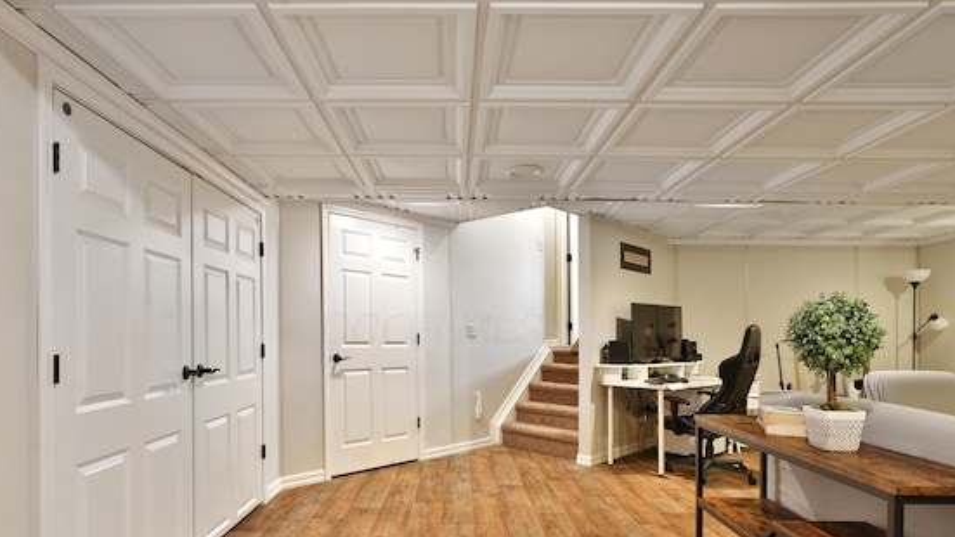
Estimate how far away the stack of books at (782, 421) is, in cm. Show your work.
Endpoints: (758, 419), (805, 422)
Actual size ≈ 19.2 cm
Size in pixels = √((805 − 758)² + (422 − 419)²) = 47 px
Focal length ≈ 500 px
Depth = focal length × actual size ÷ size in pixels = 500 × 19.2 ÷ 47 = 204.3 cm
